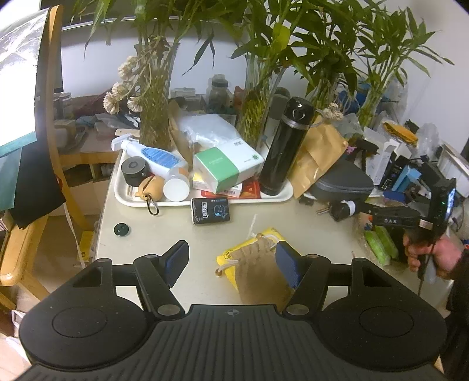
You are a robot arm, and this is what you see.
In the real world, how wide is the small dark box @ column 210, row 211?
approx. 0.051 metres
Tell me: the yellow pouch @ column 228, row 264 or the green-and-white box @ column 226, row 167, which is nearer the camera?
the yellow pouch
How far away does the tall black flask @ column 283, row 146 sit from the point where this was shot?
approx. 0.451 metres
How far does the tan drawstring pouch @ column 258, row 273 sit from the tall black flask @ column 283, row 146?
approx. 0.268 metres
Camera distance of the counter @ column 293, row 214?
approx. 0.509 metres
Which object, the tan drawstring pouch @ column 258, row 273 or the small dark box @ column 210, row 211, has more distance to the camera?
the small dark box
